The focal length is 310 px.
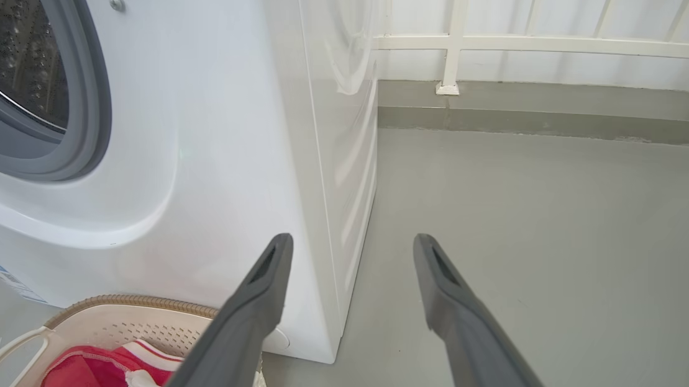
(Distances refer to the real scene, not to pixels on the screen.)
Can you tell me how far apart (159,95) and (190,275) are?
0.20 m

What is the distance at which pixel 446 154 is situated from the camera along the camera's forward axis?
889 millimetres

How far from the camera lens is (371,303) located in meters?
0.51

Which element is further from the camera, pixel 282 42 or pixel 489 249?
pixel 489 249

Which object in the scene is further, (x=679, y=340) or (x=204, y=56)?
(x=679, y=340)

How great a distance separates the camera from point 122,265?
0.35m

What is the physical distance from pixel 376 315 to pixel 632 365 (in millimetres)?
376

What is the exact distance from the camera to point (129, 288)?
38.1 centimetres

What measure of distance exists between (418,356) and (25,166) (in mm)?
535

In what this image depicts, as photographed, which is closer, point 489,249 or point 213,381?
point 213,381

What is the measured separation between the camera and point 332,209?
12.70 inches

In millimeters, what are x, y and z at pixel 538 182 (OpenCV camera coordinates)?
(486, -28, 763)

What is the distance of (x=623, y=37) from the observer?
98.4 cm

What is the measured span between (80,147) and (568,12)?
4.305ft

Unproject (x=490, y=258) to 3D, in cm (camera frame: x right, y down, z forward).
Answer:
(28.0, 12.7, 57.8)

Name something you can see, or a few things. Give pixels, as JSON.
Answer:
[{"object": "steel drum", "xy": [2, 44]}]

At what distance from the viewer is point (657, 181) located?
73.6cm

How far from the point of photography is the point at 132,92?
226 mm
